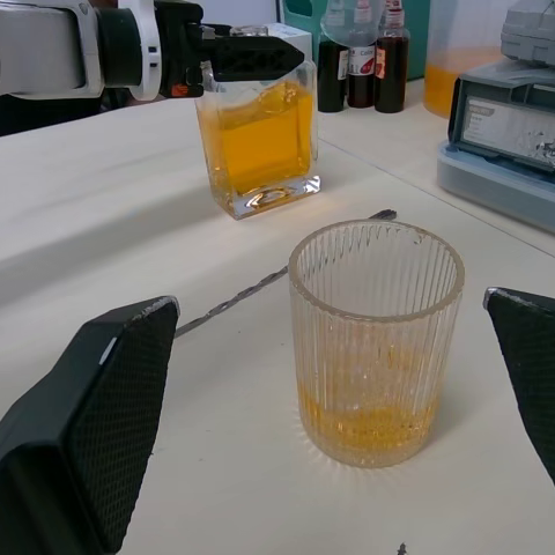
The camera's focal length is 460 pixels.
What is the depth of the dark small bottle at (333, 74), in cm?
54.0
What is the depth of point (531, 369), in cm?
8.5
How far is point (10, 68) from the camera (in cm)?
25.8
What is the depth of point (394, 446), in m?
0.201
